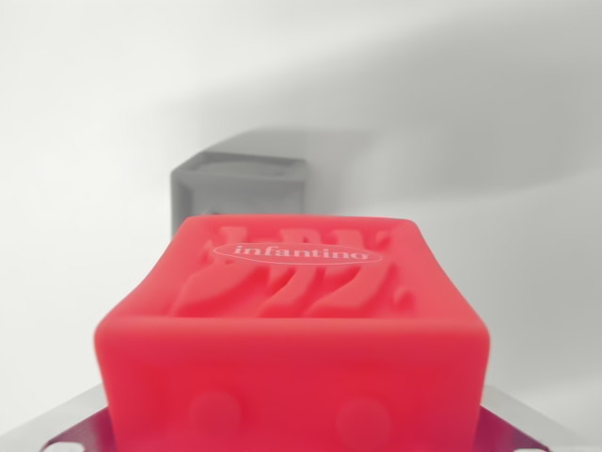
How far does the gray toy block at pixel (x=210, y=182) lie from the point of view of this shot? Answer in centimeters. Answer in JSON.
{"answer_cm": 19.4}
